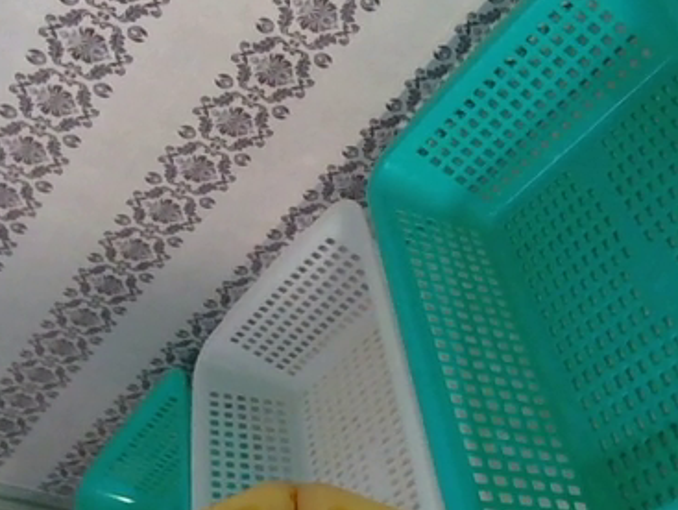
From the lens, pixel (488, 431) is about 447 mm away.
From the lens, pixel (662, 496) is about 421 mm away.
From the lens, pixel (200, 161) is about 638 mm away.
